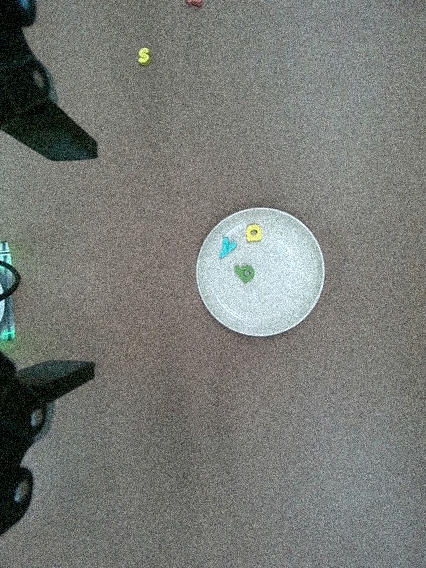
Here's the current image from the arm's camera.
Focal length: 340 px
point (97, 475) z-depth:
62.8 centimeters
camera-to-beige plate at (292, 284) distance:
53.4 centimeters
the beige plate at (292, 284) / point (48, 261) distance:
45.5 centimeters
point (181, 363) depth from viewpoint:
58.6 centimeters
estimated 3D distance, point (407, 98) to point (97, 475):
80.8 centimeters
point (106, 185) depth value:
61.9 centimeters
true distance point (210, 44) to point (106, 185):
29.4 centimeters
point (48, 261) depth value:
65.2 centimeters
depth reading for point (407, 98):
49.6 centimeters
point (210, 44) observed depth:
56.8 centimeters
